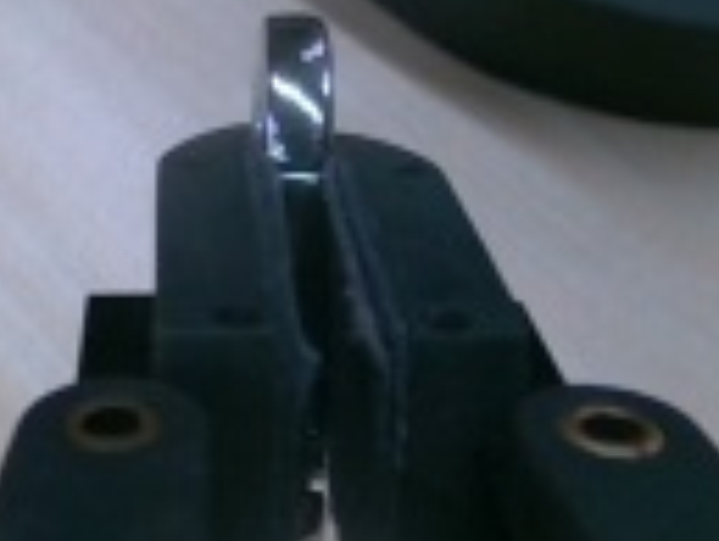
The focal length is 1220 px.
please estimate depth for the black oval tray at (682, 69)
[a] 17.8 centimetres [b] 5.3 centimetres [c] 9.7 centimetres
[a]
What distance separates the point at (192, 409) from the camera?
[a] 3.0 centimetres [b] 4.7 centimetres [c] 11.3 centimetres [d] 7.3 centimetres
[d]
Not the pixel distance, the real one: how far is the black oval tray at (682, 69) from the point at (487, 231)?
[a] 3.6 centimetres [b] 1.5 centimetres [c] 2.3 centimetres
[a]
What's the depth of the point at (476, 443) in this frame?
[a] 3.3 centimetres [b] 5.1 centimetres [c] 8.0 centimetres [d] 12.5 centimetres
[c]
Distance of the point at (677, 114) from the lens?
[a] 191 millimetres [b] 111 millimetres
[a]
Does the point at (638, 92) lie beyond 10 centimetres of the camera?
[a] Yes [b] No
[a]
